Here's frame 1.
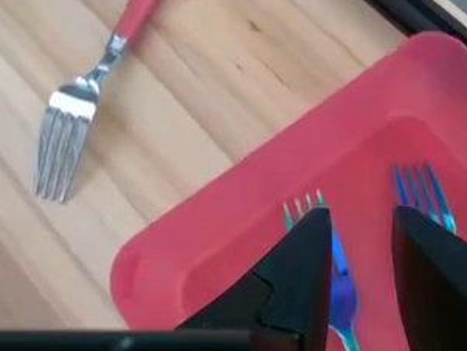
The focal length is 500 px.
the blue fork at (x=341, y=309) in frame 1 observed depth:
9.7 inches.
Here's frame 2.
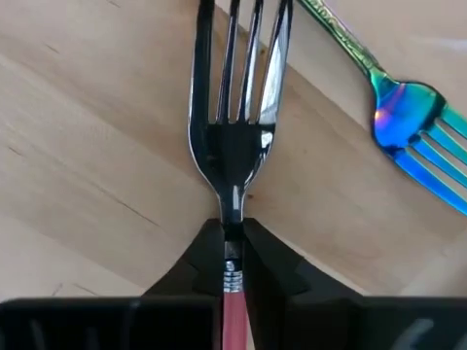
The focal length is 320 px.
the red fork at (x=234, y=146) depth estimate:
3.5 inches.
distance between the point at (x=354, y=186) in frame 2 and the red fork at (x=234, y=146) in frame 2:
1.6 inches.
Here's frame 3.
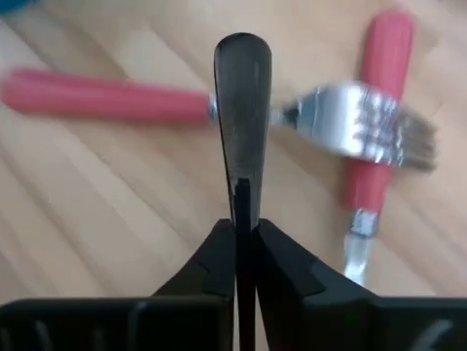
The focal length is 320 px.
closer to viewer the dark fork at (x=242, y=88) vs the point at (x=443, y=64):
The dark fork at (x=242, y=88).
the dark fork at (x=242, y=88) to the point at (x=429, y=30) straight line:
4.7 inches.
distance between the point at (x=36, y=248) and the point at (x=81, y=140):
1.9 inches.
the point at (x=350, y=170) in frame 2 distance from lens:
3.8 inches.
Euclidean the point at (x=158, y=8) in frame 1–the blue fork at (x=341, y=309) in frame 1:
8.3 inches.
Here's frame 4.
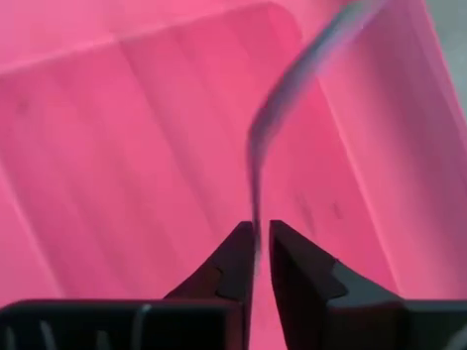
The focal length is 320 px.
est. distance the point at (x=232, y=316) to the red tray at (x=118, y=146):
5.2 inches.
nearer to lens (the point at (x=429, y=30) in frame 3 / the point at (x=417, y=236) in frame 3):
The point at (x=417, y=236) in frame 3.
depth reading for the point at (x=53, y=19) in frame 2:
2.9 inches.
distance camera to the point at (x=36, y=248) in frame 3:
5.0 inches.
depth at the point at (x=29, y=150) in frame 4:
5.6 inches.
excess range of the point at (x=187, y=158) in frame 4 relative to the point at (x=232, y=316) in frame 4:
4.9 inches.
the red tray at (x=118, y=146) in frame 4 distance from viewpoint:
6.0 inches.
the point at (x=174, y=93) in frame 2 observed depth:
3.3 inches.
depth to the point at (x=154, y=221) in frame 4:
6.2 inches.
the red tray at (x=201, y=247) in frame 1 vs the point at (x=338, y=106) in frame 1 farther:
The red tray at (x=201, y=247) in frame 1.
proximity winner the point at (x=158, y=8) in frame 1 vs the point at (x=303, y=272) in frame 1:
The point at (x=303, y=272) in frame 1.
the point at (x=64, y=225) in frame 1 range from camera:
11.2 inches.
